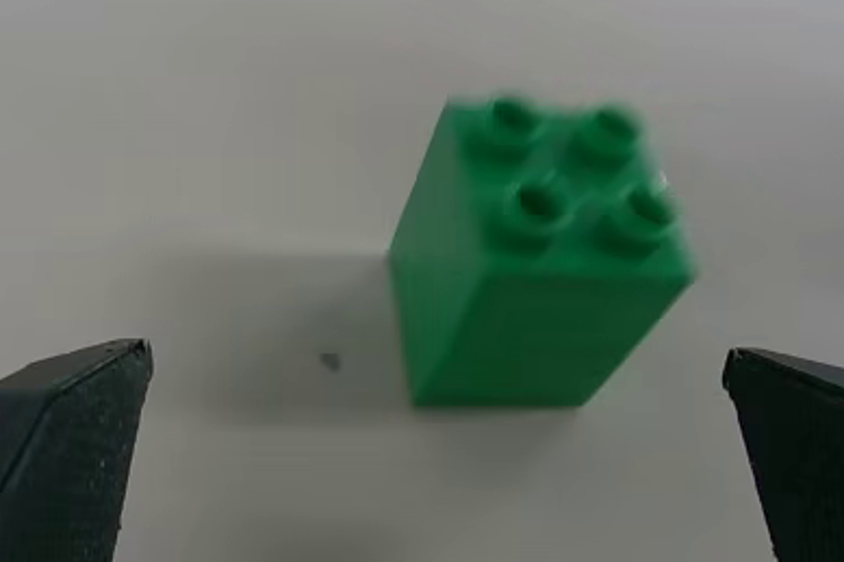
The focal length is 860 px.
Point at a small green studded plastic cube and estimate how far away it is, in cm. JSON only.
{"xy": [539, 252], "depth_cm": 11.9}
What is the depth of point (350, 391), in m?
0.142
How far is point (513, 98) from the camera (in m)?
0.129
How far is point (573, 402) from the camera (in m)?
0.145
